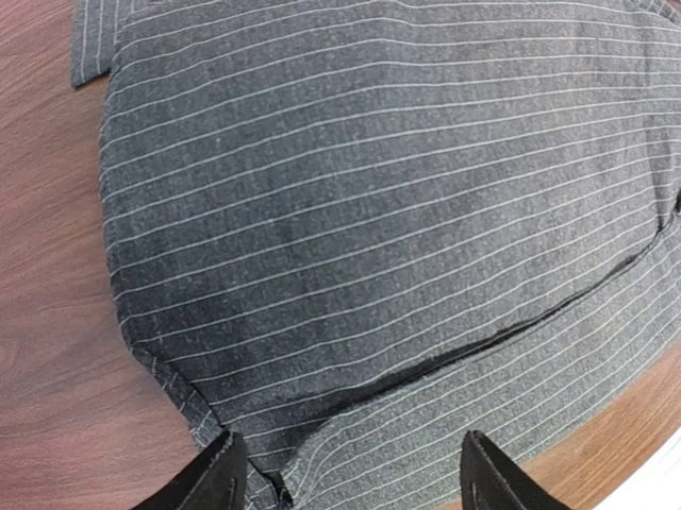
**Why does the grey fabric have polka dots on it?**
The grey fabric doesn't have polka dots; it has thin, light stripes.

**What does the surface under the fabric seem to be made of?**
It seems to be made of wood, or something with a wood-grain finish.

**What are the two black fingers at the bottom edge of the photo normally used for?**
Gripping and picking things up

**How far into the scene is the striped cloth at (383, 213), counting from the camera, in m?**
roughly 0.161 m

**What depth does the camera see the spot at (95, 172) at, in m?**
roughly 0.151 m

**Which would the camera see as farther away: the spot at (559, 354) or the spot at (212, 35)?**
the spot at (559, 354)

